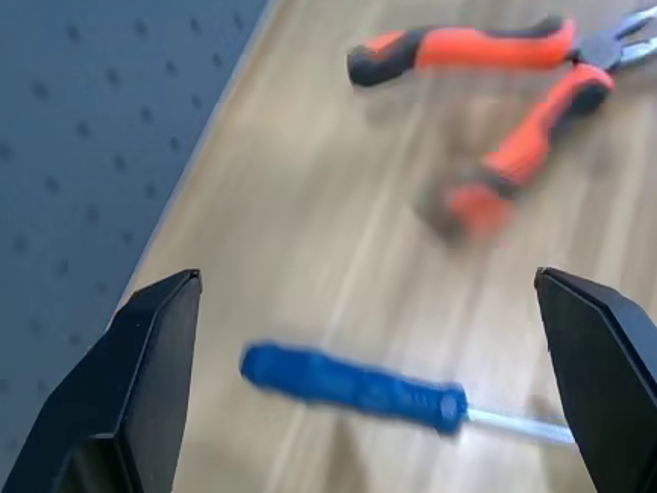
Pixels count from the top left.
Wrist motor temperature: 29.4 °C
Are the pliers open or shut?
Open, handles spread apart
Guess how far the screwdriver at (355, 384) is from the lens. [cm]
Estimated at 22.1 cm.
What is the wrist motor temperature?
The wrist motor temperature is 29.4 °C.
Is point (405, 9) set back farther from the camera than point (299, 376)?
yep
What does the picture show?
A gripper's two dark jaws are over a wood-grain surface with a blue screwdriver and red-and-black pliers, beside a grey-blue perforated panel.
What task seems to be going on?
Probably picking up a hand tool
